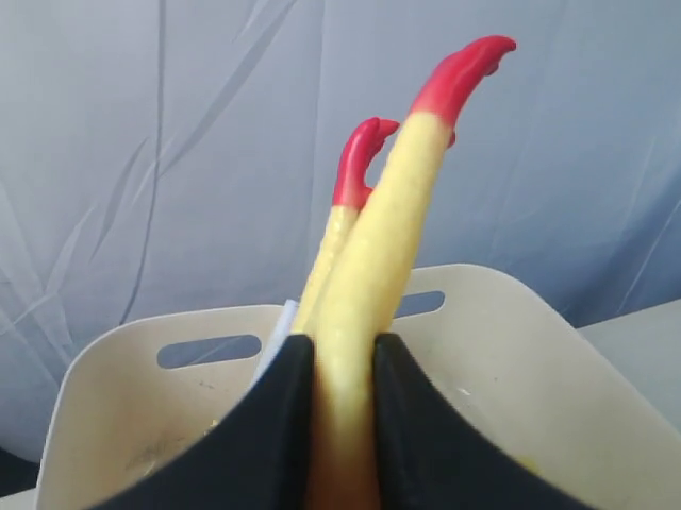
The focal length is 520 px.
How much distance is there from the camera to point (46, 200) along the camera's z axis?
0.43m

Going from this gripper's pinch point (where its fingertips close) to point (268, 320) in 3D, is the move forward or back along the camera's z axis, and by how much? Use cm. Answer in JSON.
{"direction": "forward", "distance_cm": 27.3}

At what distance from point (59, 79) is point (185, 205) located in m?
0.14

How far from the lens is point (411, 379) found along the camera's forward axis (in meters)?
0.09

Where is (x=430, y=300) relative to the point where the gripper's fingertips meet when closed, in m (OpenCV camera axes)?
(0.086, 0.034, 0.382)

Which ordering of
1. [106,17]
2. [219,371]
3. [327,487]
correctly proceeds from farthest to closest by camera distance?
[219,371] → [106,17] → [327,487]

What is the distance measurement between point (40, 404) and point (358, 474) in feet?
1.95

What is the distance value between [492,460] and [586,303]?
2.895 feet

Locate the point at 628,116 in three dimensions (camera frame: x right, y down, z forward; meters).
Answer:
(0.345, -0.137, 0.632)

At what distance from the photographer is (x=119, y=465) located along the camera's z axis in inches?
15.36

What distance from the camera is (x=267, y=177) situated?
496 mm

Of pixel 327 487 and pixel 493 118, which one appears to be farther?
pixel 493 118

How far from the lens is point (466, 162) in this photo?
1.903 feet

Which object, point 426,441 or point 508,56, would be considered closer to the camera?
point 426,441

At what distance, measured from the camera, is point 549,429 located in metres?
0.44

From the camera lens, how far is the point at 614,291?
873mm

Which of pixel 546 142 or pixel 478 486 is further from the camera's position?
pixel 546 142

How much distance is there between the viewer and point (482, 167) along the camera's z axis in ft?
1.95

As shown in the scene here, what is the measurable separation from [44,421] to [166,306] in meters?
0.21

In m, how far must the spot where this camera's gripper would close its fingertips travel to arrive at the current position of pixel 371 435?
0.02

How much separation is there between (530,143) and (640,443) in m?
0.34

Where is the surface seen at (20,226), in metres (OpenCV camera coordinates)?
(-0.265, -0.004, 0.440)

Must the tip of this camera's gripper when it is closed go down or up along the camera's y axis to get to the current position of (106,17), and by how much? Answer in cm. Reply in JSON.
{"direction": "up", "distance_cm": 18.1}

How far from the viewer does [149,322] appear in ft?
1.21

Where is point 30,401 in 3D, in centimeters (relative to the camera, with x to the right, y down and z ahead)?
(-32.9, 18.2, 56.5)

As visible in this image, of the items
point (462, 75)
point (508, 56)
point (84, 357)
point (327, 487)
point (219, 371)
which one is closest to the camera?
point (327, 487)

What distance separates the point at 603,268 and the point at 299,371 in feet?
2.73
